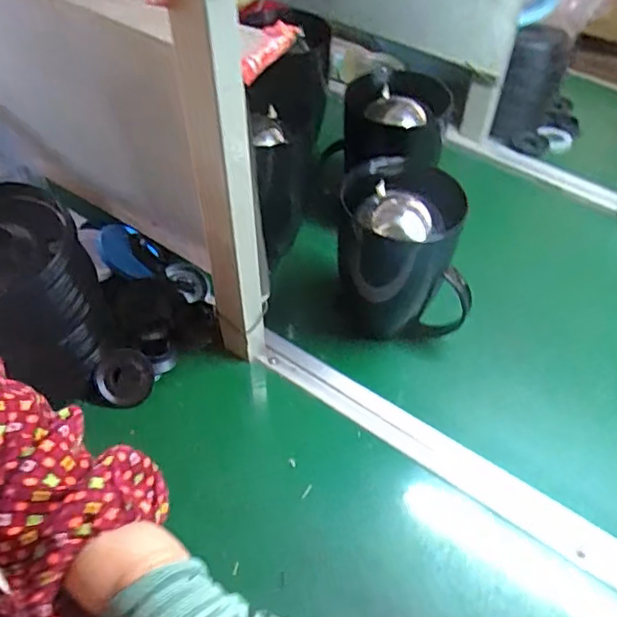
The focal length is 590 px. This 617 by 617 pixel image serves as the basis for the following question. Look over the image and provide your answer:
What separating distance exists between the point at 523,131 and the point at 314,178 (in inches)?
17.32

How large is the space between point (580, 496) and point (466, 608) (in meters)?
0.191

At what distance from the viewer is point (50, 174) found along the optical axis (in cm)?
78.9

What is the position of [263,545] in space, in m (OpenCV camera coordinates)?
(-0.043, 0.229, 0.549)

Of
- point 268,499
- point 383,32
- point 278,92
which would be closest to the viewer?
point 268,499

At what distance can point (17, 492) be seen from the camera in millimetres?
323

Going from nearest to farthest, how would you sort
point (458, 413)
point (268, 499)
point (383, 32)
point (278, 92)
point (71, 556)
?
point (71, 556), point (268, 499), point (458, 413), point (278, 92), point (383, 32)

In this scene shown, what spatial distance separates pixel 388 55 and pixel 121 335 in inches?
28.22

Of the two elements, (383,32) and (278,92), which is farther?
(383,32)

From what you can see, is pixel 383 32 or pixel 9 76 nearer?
pixel 9 76

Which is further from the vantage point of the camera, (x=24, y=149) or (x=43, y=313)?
(x=24, y=149)

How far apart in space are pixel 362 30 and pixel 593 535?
858 mm

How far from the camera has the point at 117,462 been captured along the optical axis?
0.346 m

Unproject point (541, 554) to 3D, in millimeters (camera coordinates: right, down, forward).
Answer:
(225, 240, 540)

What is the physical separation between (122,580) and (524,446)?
474mm

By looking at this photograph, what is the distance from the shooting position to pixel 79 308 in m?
0.614

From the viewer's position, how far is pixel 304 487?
0.586 m

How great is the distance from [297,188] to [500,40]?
42.8cm

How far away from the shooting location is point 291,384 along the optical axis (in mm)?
671

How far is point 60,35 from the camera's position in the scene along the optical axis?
0.608 metres

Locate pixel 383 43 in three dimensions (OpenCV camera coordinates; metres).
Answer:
(0.130, -0.445, 1.052)

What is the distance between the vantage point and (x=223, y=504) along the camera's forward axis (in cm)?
58.6

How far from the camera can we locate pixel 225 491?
59.7 centimetres
